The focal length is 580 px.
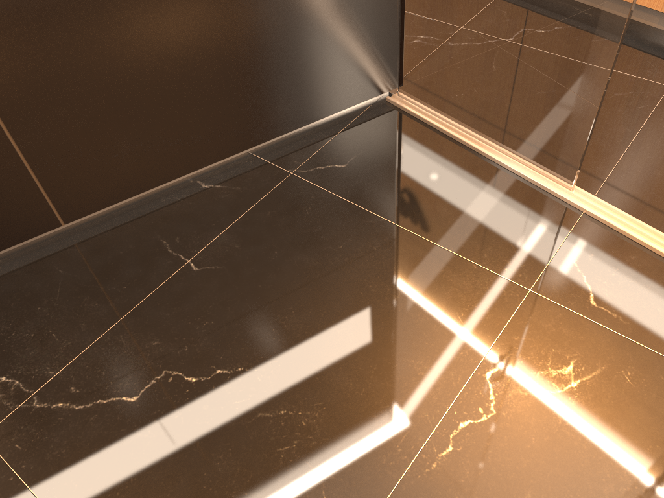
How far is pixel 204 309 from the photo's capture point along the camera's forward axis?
185 cm

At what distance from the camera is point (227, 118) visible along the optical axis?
2151mm

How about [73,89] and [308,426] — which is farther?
[73,89]

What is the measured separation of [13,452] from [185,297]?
0.64m

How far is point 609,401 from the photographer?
1556 mm

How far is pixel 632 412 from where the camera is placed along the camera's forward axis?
5.02 feet

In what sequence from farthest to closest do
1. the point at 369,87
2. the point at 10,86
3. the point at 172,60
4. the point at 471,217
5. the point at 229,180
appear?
the point at 369,87
the point at 229,180
the point at 471,217
the point at 172,60
the point at 10,86

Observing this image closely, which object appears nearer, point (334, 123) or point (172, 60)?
point (172, 60)

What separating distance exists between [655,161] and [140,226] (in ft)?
6.38

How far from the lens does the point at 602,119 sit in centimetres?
235

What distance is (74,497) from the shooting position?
4.88ft

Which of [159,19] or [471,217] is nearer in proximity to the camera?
[159,19]

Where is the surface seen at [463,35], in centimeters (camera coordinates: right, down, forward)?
(47, -76, 206)

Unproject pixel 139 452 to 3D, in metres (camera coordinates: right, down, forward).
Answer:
(-0.52, 0.55, 1.55)

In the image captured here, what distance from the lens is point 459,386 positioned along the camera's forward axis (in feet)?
5.30

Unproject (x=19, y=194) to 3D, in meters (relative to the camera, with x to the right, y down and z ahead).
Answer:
(-1.04, -0.18, 1.92)

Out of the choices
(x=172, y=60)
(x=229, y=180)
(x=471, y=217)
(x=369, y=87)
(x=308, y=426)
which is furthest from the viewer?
(x=369, y=87)

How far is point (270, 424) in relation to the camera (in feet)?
5.19

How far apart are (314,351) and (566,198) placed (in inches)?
41.7

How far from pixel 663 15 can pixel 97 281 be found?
2.77 meters

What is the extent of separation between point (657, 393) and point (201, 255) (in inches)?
57.5

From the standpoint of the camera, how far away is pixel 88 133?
6.25 ft

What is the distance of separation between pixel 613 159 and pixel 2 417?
2.24 meters
